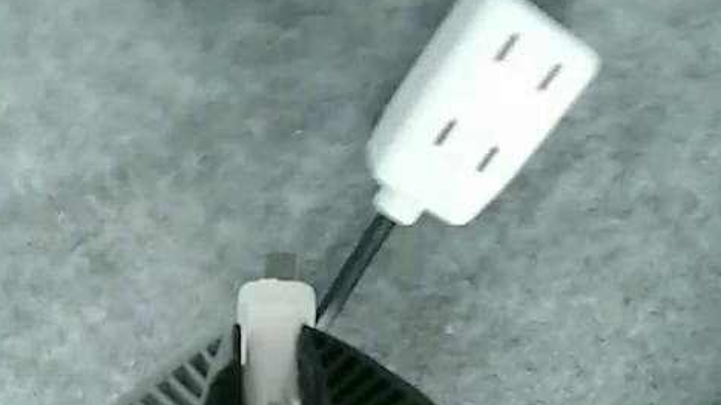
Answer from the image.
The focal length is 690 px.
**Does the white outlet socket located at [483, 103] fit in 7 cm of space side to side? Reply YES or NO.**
YES.

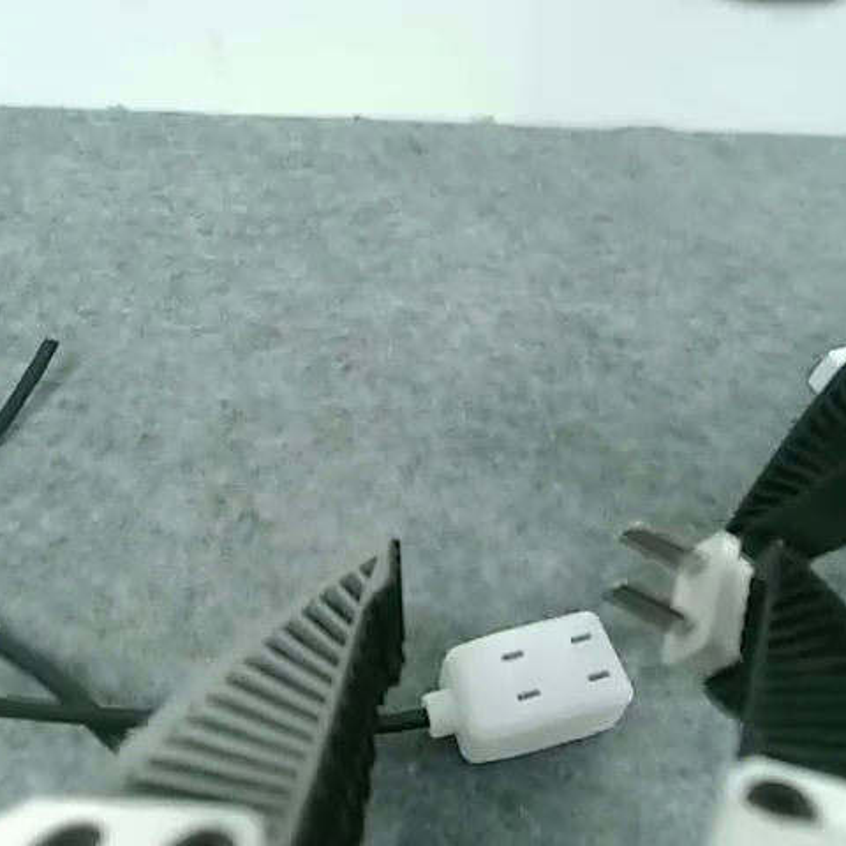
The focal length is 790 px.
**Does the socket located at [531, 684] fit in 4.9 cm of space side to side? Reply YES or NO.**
YES.

